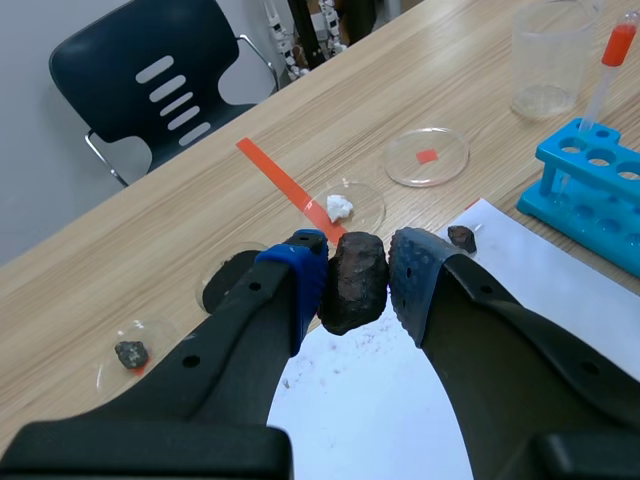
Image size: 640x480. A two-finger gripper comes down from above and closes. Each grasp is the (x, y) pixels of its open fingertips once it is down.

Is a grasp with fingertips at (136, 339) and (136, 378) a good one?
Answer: Yes

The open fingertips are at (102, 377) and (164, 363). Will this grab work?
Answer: No

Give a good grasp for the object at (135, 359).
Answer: [[121, 378], [152, 335]]

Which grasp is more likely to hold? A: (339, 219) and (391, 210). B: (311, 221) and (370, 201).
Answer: B

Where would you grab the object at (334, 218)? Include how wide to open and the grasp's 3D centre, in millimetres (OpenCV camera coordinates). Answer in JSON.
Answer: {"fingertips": [[320, 214], [362, 206]], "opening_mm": 45, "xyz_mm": [18, -38, 413]}

